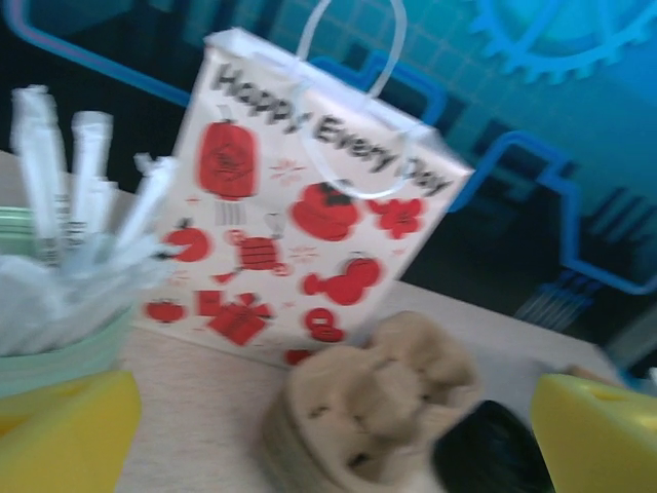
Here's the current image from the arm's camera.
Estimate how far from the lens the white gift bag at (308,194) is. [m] 0.313 m
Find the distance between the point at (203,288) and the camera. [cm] 36.1 cm
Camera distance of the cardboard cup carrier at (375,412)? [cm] 32.5 cm
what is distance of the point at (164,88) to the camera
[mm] 472 mm
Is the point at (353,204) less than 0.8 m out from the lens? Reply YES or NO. YES
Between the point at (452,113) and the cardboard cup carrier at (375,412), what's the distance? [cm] 39.4 cm
